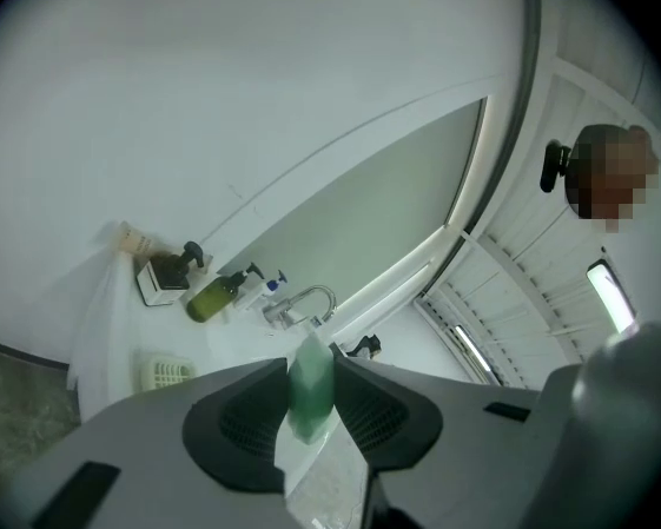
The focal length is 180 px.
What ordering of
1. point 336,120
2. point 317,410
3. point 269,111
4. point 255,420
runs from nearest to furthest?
point 255,420 < point 317,410 < point 269,111 < point 336,120

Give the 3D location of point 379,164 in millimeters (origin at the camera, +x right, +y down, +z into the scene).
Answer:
(202, -400, 657)

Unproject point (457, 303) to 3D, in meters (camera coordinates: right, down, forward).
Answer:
(2.378, 0.696, 2.938)

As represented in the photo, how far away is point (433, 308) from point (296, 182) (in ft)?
14.627

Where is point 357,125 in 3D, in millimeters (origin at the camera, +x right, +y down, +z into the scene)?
(69, -325, 359)

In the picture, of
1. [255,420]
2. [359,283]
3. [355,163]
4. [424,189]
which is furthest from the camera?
[359,283]

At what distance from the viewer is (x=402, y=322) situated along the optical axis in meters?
3.954

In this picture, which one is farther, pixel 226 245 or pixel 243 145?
pixel 226 245

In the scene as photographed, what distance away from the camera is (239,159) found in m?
0.273

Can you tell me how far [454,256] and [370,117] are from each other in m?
2.652

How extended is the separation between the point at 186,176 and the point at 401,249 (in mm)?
1647

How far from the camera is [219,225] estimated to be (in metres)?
0.338

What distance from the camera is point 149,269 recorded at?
0.214 m

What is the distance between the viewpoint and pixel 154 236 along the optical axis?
24.8 centimetres

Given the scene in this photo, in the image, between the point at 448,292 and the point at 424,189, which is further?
the point at 448,292

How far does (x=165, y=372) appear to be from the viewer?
0.166m

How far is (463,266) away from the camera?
8.148 ft

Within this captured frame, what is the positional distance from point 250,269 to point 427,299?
4.370 metres

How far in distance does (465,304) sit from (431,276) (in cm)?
87.0

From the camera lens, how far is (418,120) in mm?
441

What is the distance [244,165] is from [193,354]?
0.377m

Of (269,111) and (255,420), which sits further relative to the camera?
(269,111)

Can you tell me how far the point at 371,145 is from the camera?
42.3cm
